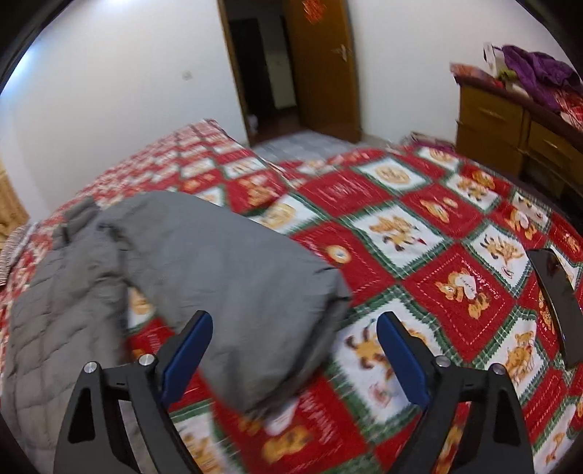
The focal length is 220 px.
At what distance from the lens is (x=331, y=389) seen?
0.149 metres

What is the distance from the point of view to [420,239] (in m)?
0.232

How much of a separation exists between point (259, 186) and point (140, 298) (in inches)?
10.47

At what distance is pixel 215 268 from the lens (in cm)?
21.6

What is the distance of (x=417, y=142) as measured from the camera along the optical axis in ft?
3.685

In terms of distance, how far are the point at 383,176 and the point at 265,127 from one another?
3.186 metres

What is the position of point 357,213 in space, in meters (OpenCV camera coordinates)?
(0.079, -0.046, 0.267)

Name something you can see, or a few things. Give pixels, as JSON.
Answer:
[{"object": "wooden dresser", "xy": [510, 128]}, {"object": "dark phone", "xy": [558, 292]}]

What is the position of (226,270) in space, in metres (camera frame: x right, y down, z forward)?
(-0.066, 0.019, 0.210)

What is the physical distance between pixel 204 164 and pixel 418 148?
51.3 cm

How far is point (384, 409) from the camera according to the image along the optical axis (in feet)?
0.421

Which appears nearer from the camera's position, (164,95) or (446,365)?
(446,365)

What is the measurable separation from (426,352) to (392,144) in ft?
6.751

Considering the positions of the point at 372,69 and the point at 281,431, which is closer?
the point at 281,431

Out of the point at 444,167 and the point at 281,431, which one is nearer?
the point at 281,431

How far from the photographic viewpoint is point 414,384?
6.4 centimetres

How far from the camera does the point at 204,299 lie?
0.191 meters

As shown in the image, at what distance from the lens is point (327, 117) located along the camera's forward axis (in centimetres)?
217.5
